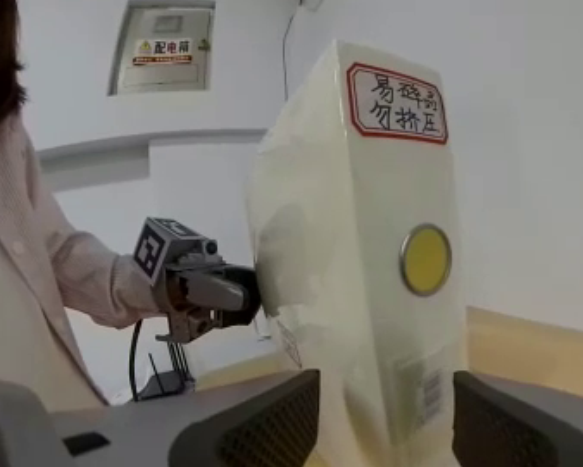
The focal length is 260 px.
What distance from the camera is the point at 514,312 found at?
1.312 ft

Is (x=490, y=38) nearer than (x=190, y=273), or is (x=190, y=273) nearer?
(x=190, y=273)

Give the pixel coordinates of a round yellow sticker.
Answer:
[426,261]

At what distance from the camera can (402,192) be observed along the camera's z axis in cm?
8.3

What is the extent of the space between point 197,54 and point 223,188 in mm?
645

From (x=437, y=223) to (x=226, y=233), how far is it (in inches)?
44.45

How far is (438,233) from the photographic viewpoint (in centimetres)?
8.5

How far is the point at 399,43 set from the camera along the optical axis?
2.018 ft

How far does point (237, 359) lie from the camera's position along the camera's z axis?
4.042 feet

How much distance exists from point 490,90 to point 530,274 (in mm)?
404

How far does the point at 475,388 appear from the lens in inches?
2.30

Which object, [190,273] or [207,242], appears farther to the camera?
[207,242]

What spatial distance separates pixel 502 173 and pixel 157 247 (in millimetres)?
597

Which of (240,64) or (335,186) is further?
(240,64)

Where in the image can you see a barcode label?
(430, 390)

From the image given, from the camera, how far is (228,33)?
1147 mm

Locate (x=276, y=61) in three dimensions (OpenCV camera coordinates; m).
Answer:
(-0.118, -0.826, 1.186)

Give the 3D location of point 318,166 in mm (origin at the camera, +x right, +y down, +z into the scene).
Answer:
(9, -26, 100)

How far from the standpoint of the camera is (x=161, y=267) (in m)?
0.315
